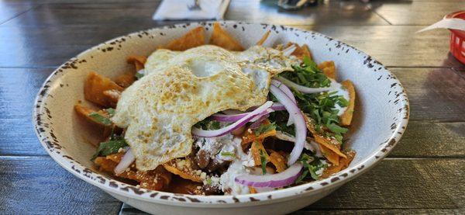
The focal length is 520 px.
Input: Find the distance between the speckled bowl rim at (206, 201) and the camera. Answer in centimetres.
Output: 28.4
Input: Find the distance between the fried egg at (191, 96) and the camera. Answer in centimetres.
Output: 36.7
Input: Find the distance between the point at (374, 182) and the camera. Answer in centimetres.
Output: 36.6
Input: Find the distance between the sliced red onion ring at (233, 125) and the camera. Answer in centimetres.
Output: 35.9
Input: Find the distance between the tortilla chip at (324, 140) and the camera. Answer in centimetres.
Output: 36.7
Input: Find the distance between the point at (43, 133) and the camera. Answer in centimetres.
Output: 33.9
